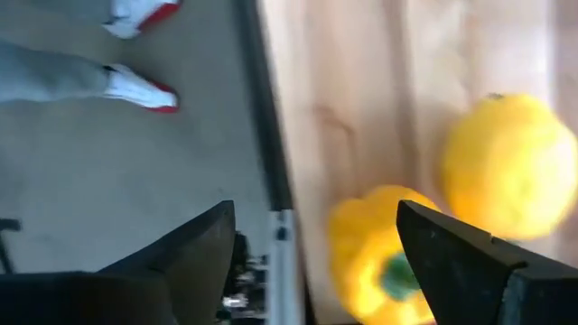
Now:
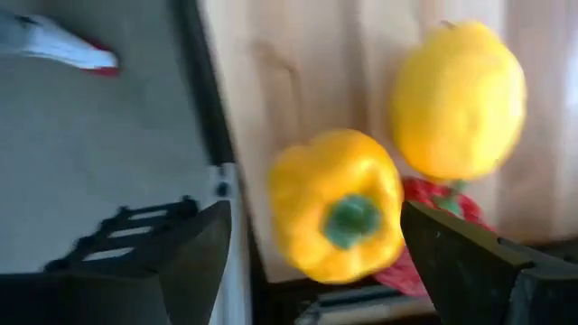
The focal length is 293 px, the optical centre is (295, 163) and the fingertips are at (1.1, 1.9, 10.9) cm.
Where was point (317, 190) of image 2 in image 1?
[373, 241]
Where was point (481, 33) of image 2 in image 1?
[529, 106]
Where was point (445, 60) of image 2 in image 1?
[494, 128]
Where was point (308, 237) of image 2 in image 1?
[364, 286]
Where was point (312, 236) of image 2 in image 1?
[368, 285]
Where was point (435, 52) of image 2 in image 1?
[485, 123]
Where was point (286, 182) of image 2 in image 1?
[343, 231]
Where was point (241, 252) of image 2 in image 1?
[298, 296]
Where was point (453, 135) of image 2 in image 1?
[505, 198]
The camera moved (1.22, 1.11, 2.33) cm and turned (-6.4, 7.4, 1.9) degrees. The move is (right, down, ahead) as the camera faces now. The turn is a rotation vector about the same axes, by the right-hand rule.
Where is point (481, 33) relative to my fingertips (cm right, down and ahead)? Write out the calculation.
Match in image 1: (529, 106)
Lens distortion: small
Without the rotation = (529, 106) rotated by (6.4, -7.4, -1.9) degrees = (476, 71)
Disparity in y = 71 − 33 = 38 px
Pixels from centre = 71 − 163 = -92 px
Depth = (focal length × move down − pixels from centre × move ahead) / disparity = (293 × 1.11 − (-92) × 2.33) / 38 = (325.23 − (-214.36)) / 38 = 539.59 / 38 = 14.2 cm
Right of the camera ≈ 9.2 cm
Down from the camera ≈ -6.4 cm
Offset = (right, down, depth) − fingertips = (9.2, -6.4, 14.2) − (1.1, 1.9, 10.9) = (8.1, -8.3, 3.3) cm
Between the fingers? no
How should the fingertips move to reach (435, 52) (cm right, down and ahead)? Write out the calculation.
Match in image 1: (485, 123)
Lens distortion: small
Without the rotation = (485, 123) rotated by (6.4, -7.4, -1.9) degrees = (437, 88)
Disparity in y = 88 − 52 = 36 px
Pixels from centre = 88 − 163 = -75 px
Depth = (focal length × move down − pixels from centre × move ahead) / disparity = (293 × 1.11 − (-75) × 2.33) / 36 = (325.23 − (-174.75)) / 36 = 499.98 / 36 = 13.9 cm
Right of the camera = (x − centre x) × depth / focal length = (435 − 295) × 13.9 / 293 = 6.6 cm
Down from the camera = (y − centre y) × depth / focal length = (52 − 163) × 13.9 / 293 = -5.3 cm
Offset = (right, down, depth) − fingertips = (6.6, -5.3, 13.9) − (1.1, 1.9, 10.9) = (5.5, -7.2, 3.0) cm
Between the fingers? no
